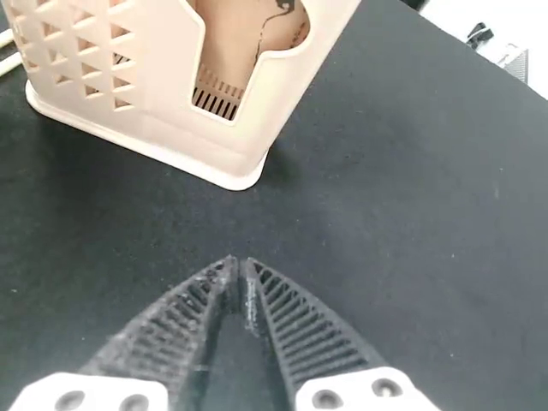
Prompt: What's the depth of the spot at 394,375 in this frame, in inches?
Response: 3.1 inches

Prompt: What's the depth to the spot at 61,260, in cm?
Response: 18.5 centimetres

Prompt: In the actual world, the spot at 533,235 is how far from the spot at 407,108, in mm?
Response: 132 millimetres

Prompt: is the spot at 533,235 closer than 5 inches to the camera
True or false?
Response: False

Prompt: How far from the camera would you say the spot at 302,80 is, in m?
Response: 0.157 metres

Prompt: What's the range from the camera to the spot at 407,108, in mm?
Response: 304 millimetres

